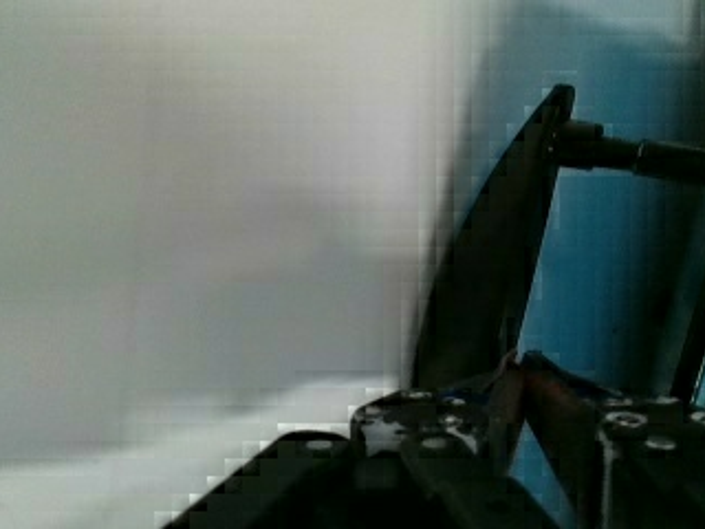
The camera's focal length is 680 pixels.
From the lens, the surface at (x=272, y=494) is about 9 centimeters away.
Measured from the camera, the surface at (x=701, y=505) is 9 centimeters away.
The 3D distance between the surface at (x=615, y=466) and the surface at (x=562, y=439) comes to 3 centimeters.
In this image, the depth of the surface at (x=692, y=466) is roughly 10 centimeters.
The image puts the surface at (x=562, y=439) at a depth of 15 centimeters.
The distance between the lens and the surface at (x=701, y=474) is 10 centimeters.
The depth of the surface at (x=454, y=461) is 10 centimeters.
The surface at (x=615, y=466) appears at a camera distance of 12 centimeters.
